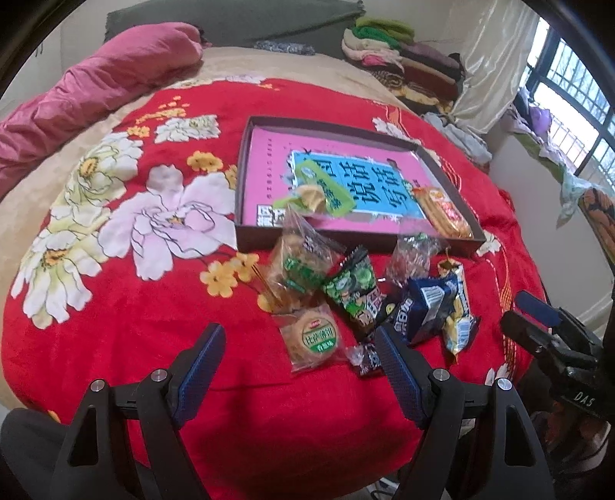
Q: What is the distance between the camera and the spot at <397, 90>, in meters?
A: 1.218 m
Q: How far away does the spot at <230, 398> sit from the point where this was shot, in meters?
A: 0.139 m
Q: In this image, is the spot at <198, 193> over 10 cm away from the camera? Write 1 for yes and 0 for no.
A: 1
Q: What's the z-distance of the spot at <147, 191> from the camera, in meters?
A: 0.230 m
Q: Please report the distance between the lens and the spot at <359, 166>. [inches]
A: 12.2 in
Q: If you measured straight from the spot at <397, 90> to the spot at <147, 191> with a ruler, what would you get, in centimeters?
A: 170.4 cm
